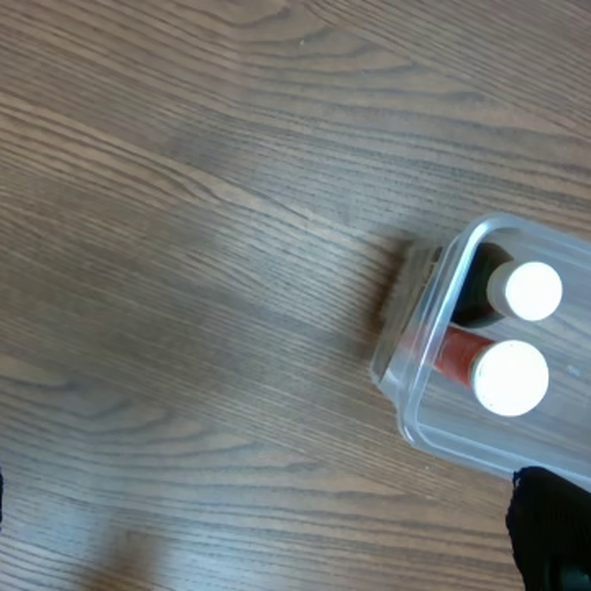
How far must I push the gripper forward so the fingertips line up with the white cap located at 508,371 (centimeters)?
Roughly 12.8 cm.
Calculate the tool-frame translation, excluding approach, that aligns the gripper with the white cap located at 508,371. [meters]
Go 0.114 m right and 0.062 m down.
